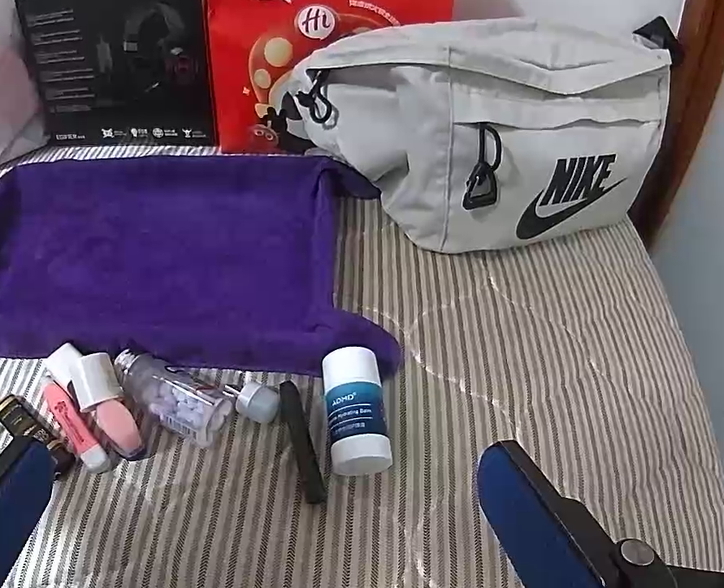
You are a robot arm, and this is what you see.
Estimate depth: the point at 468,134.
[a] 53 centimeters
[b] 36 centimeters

b

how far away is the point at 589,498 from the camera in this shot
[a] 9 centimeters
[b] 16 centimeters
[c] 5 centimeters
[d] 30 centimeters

d

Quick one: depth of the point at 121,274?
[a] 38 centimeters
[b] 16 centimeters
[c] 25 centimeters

a

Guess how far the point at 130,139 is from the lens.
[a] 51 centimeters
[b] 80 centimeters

a

